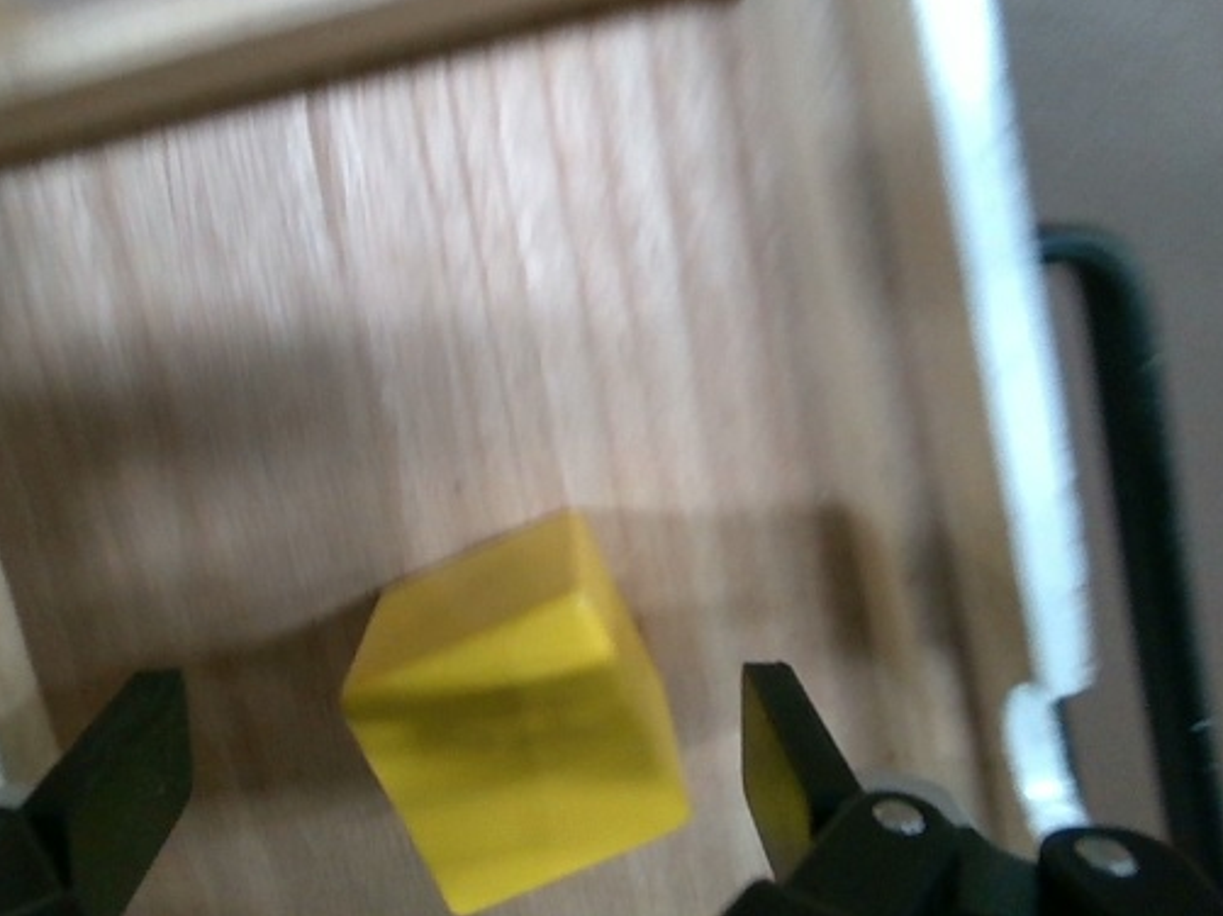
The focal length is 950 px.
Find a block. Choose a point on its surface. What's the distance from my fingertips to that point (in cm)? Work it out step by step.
Where the fingertips would meet: pixel (465, 680), depth ~ 16.4 cm
Block: pixel (503, 693), depth ~ 16.4 cm
Ahead = object depth - fingertip depth = 16.4 - 16.4 = 0.0 cm
Right of the fingertips ~ 0.7 cm
Down from the fingertips ~ 0.2 cm
Distance = sqrt(ahead**2 + right**2 + down**2) = sqrt(0.0**2 + 0.7**2 + 0.2**2) = 0.7 cm
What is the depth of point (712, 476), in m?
0.211
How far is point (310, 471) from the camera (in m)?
0.219
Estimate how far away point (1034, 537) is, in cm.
14.1
